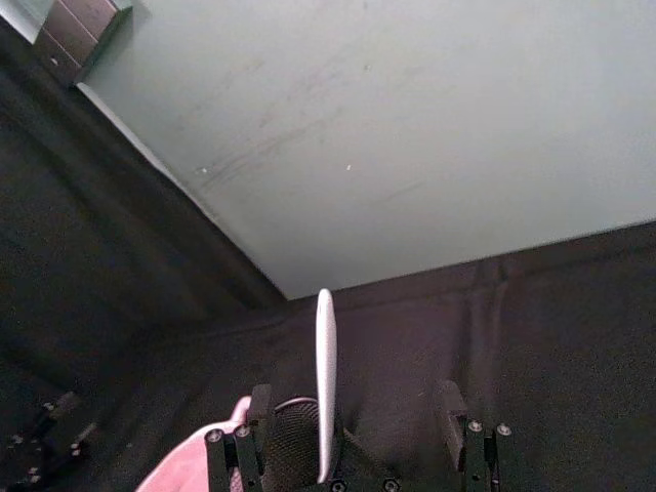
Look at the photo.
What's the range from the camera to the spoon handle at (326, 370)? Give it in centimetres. 21.0 cm
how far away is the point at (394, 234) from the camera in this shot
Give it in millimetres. 830 mm
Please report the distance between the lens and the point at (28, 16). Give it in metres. 0.754 m
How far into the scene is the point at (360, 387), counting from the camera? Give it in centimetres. 39.6 cm
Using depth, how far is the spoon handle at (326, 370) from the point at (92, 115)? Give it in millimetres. 864 mm
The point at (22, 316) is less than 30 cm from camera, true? no
